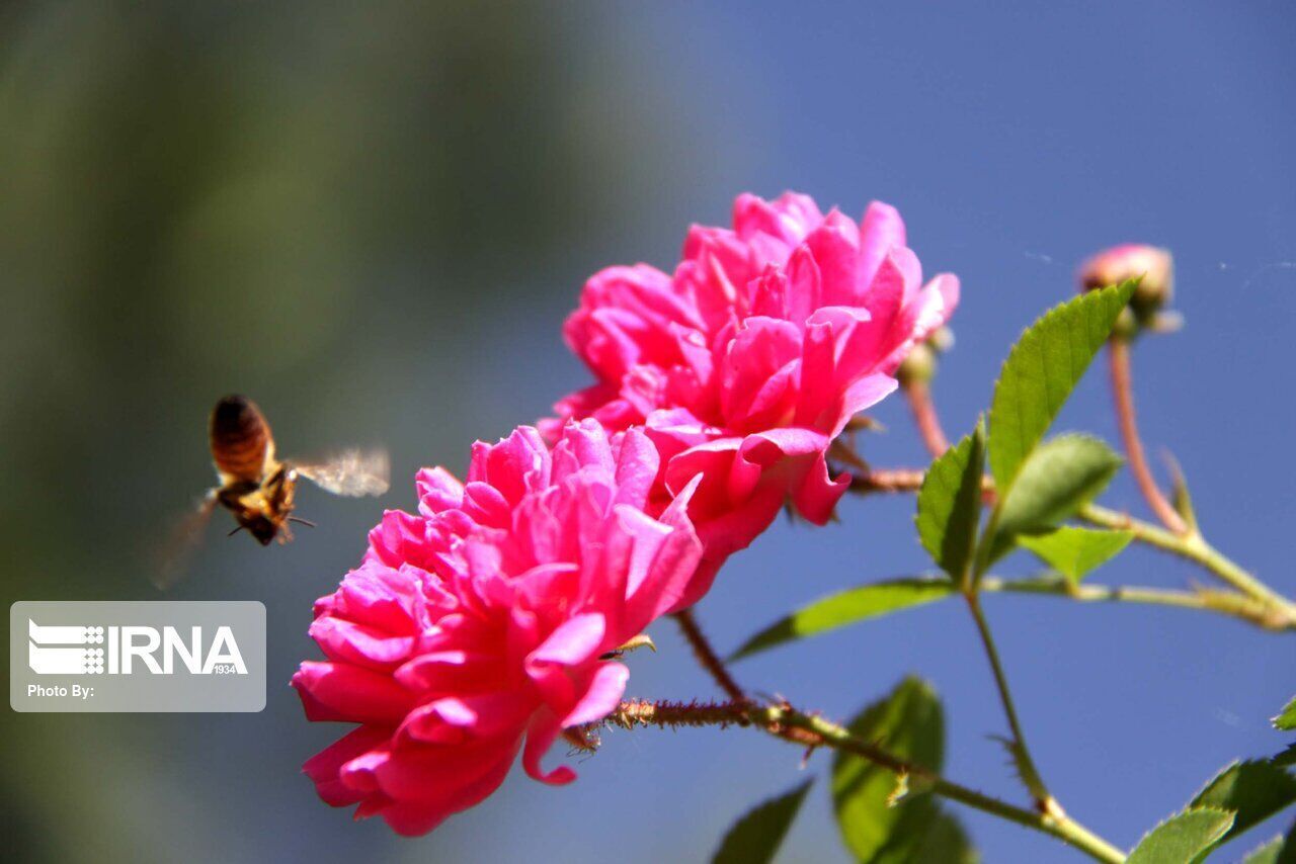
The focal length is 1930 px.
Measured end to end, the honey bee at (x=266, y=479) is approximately 2.2 centimeters.
